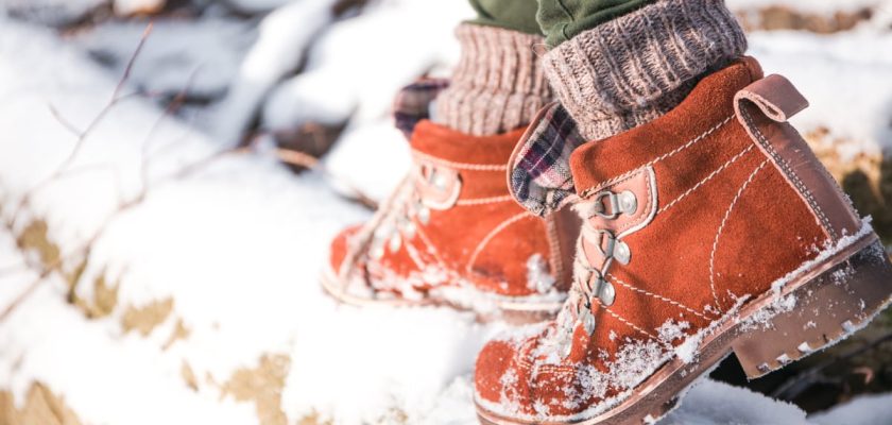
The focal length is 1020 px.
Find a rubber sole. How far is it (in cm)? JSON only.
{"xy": [483, 316], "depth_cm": 80.8}
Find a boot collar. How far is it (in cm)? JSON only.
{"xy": [619, 155], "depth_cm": 64.7}
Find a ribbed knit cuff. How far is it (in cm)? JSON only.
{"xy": [493, 82], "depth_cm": 79.9}
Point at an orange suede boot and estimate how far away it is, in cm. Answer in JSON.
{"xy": [457, 236], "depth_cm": 81.1}
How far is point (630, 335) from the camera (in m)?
0.673
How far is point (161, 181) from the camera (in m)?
1.118
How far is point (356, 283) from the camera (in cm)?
85.8
